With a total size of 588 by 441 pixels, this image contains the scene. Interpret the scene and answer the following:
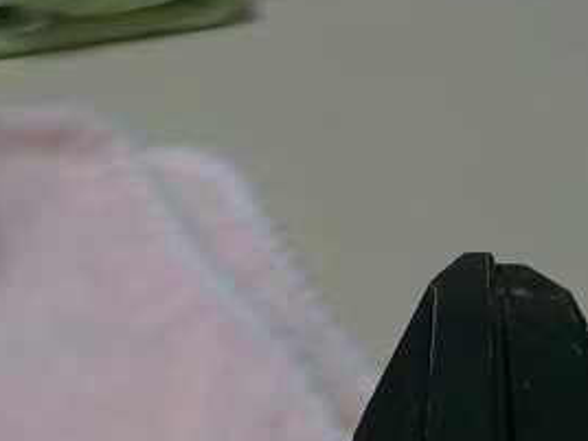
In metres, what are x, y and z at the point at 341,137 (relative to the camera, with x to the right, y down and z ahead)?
(0.019, -0.033, 0.343)

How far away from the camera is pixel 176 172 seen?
1.058ft

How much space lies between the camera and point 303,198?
30.7cm

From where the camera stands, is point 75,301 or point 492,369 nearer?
point 492,369

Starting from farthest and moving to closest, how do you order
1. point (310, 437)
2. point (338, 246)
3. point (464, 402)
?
point (338, 246) → point (310, 437) → point (464, 402)

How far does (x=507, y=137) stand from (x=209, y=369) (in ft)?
0.559

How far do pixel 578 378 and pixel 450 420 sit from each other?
16 millimetres

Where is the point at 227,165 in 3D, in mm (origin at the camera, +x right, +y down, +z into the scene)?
(-24, -20, 323)

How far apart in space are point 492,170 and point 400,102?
0.066 metres

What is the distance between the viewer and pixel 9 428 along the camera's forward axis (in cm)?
21.3

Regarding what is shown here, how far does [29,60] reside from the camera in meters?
0.437

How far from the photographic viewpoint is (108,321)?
244mm

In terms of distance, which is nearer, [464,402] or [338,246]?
[464,402]

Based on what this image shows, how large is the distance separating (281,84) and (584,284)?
0.178 m

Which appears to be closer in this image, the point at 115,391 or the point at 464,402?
the point at 464,402

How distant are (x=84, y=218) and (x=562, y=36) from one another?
0.255 m

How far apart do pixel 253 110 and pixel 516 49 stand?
13.4cm

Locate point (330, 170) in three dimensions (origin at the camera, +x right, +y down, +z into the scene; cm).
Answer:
(1.4, -1.9, 32.2)

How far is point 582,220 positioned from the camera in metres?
0.287

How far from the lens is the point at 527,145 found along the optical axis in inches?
13.01

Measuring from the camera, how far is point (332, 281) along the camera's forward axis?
267 mm

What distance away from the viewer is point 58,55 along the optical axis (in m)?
0.436

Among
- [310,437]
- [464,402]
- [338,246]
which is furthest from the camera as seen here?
[338,246]
